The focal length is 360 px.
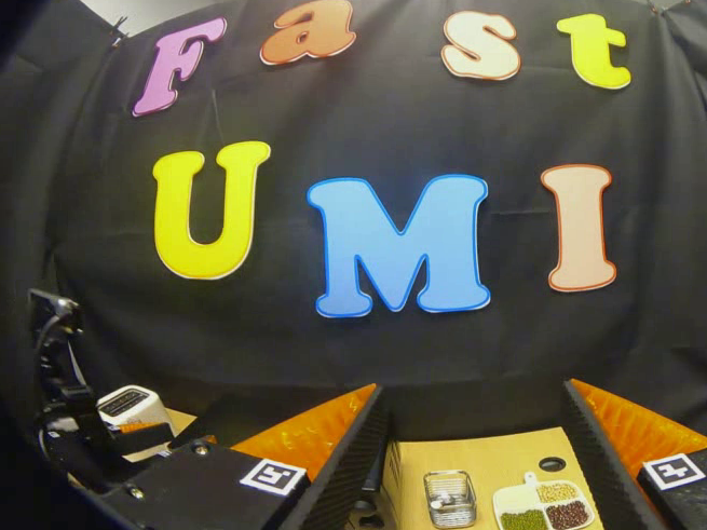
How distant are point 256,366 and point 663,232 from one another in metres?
0.933

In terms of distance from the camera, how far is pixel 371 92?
607mm

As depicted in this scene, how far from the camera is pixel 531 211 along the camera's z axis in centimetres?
57.8

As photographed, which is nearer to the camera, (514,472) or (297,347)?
(514,472)

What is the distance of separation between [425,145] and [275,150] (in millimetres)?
298

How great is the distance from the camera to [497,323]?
608 millimetres

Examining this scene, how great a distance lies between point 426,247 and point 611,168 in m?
0.437

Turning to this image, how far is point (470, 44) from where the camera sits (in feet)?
1.857

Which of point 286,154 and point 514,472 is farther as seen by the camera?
point 286,154

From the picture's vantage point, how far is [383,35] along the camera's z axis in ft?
1.946

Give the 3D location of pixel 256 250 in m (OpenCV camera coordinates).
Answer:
(-0.197, -0.028, 0.670)

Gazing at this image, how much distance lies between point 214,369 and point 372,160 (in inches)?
24.04

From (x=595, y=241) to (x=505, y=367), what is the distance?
1.138 ft

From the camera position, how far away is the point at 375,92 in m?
0.606

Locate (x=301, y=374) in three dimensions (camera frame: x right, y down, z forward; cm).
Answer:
(-11.9, 24.9, 67.7)

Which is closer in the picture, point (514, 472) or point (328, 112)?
point (514, 472)

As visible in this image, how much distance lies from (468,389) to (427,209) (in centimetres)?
41.1

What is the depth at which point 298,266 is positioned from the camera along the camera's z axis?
2.162 ft

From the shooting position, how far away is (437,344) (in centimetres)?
63.1

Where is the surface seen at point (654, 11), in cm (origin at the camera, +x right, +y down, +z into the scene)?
(73.4, -82.0, 40.4)

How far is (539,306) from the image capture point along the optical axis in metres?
0.590
